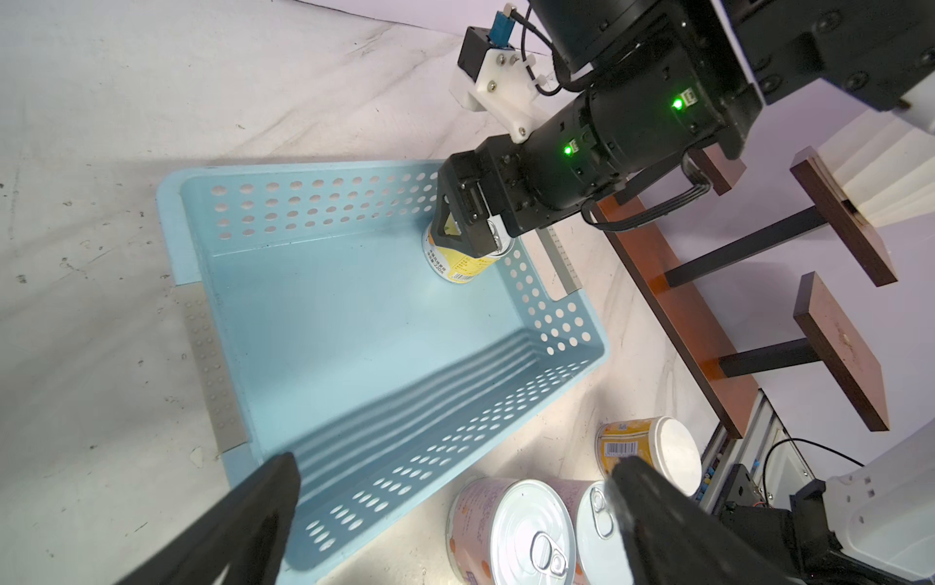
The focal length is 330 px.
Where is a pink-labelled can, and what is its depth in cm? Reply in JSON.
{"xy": [511, 533], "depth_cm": 22.4}
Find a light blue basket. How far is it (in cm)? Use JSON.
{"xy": [391, 368], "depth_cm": 28.4}
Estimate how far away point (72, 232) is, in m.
0.214
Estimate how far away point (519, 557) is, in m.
0.220
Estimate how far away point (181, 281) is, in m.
0.162
